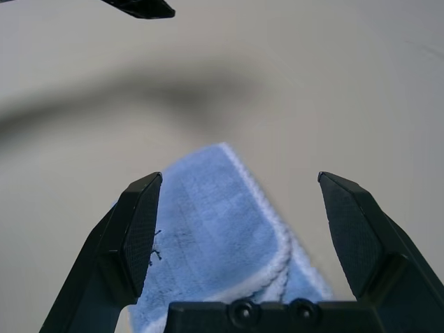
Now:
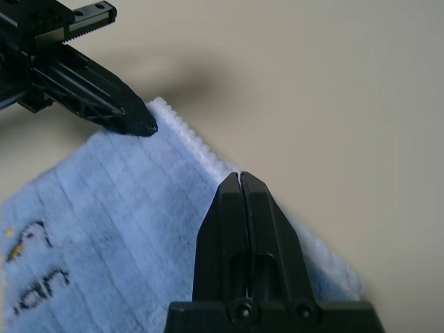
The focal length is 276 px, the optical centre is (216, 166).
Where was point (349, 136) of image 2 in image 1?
hidden
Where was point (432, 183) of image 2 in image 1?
hidden
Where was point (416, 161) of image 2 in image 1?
hidden
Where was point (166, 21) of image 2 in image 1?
[222, 75]
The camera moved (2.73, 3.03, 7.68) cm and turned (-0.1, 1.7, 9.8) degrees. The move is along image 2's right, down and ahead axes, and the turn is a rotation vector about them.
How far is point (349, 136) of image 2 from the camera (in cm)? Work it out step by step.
Match in image 1: hidden, so can't triangulate
Estimated depth ≈ 18.4 cm
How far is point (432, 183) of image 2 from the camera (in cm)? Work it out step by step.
Match in image 1: hidden, so can't triangulate
Estimated depth ≈ 16.0 cm
